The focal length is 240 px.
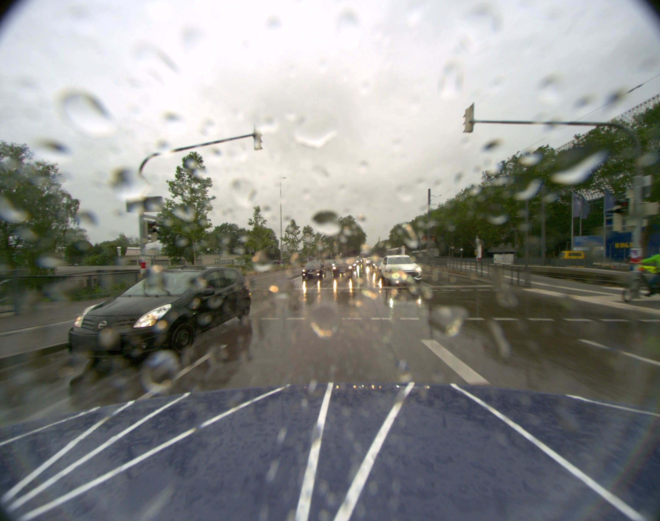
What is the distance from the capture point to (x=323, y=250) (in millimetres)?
64688

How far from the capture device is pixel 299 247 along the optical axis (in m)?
40.4

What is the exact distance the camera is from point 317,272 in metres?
19.2

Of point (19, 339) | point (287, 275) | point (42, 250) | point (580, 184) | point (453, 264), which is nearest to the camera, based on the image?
point (19, 339)

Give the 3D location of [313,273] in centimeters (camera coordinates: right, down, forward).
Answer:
(-139, 104, 1904)

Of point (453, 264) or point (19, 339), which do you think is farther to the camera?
point (453, 264)

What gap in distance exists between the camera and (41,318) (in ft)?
23.3

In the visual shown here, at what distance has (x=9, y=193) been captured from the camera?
2508cm

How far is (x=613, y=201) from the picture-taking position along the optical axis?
3270 cm

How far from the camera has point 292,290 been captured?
13179mm

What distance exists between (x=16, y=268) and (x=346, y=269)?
35.0 m

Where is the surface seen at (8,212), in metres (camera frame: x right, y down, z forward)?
(-31.77, -4.71, 23.80)

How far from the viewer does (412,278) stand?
12269mm

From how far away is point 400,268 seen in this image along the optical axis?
1311 cm

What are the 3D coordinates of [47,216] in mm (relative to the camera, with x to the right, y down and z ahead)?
(-30931, -4740, 26325)

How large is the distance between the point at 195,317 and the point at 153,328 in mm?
669

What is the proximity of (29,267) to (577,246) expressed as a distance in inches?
2847

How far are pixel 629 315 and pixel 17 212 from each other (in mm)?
43228

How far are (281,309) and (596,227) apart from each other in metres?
54.9

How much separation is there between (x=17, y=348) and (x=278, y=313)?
5.29m

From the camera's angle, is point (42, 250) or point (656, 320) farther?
point (42, 250)

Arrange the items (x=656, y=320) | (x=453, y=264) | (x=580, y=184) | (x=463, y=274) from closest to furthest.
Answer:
(x=656, y=320), (x=463, y=274), (x=453, y=264), (x=580, y=184)

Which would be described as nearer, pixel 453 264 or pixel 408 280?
pixel 408 280
